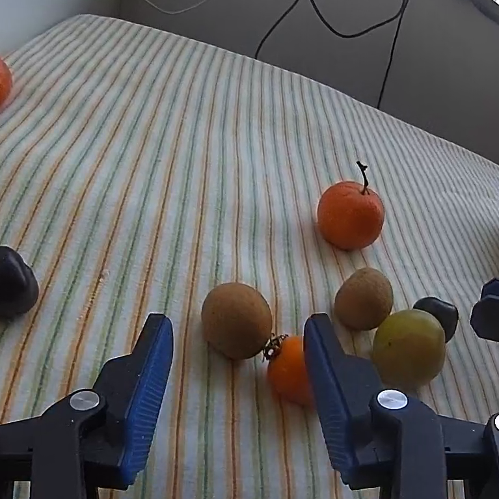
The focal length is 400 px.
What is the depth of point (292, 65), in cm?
55.4
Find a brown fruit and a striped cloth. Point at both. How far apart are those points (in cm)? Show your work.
Brown fruit: pixel (237, 316), depth: about 13.4 cm
Striped cloth: pixel (147, 166), depth: about 20.3 cm
Offset across the image: about 7.7 cm
Depth offset = 20.3 - 13.4 = 6.9 cm
Distance = sqrt(offset across the image^2 + depth offset^2) = sqrt(7.7^2 + 6.9^2) = 10.3 cm
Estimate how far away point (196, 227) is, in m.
0.181
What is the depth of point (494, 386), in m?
0.165
